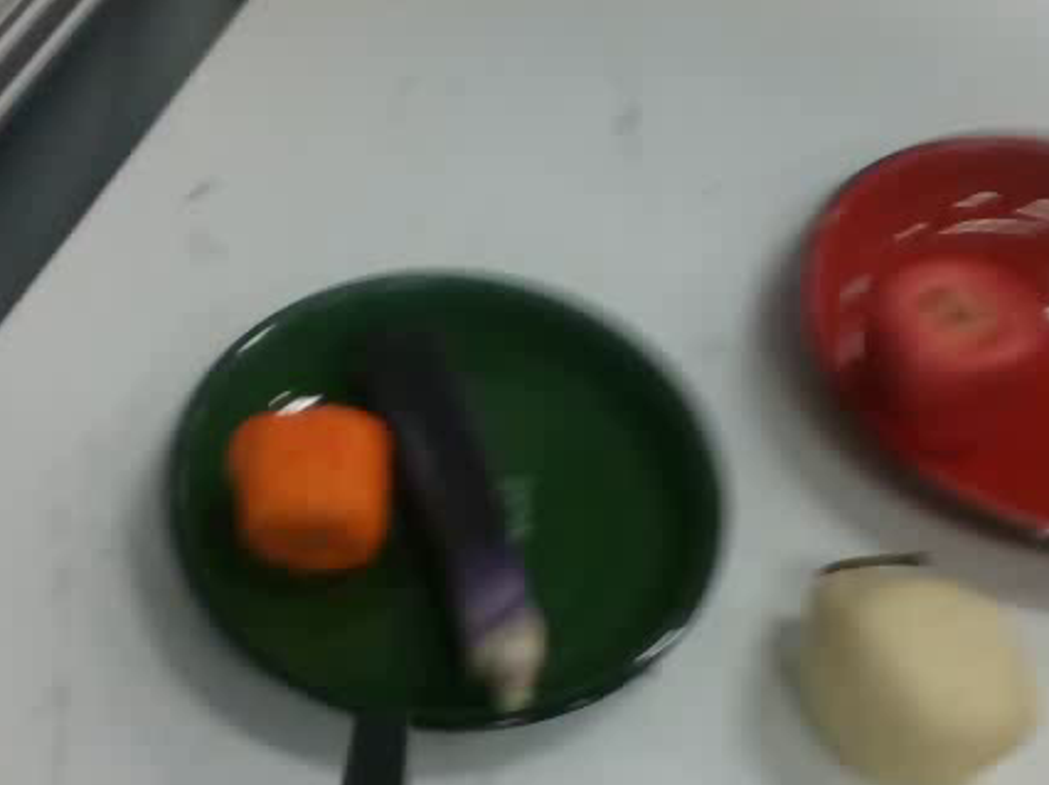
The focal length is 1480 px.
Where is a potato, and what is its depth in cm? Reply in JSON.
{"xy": [917, 677], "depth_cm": 51.7}
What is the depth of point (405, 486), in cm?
59.0
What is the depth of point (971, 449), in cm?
63.1
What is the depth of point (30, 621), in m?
0.572
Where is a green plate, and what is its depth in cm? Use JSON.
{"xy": [621, 490], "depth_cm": 60.9}
